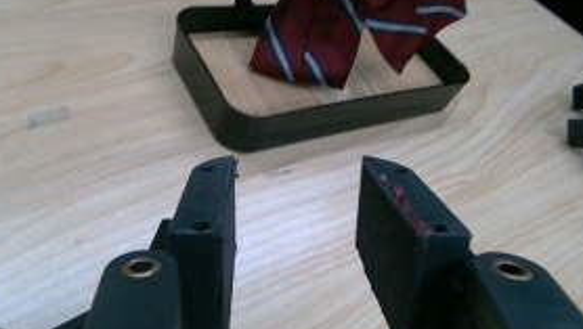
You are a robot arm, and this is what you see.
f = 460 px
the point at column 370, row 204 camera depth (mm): 100
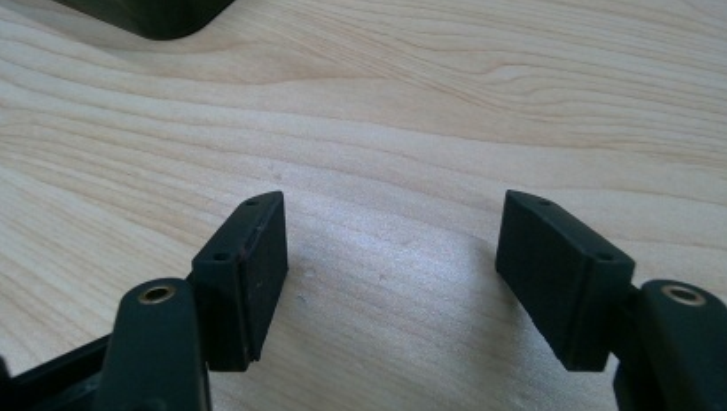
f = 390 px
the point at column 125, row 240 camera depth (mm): 111
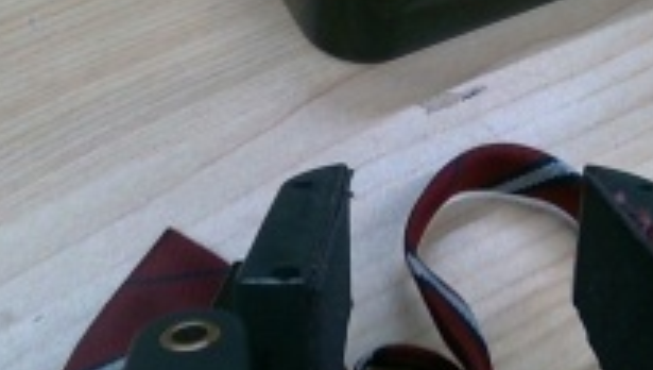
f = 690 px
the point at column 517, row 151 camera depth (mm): 149
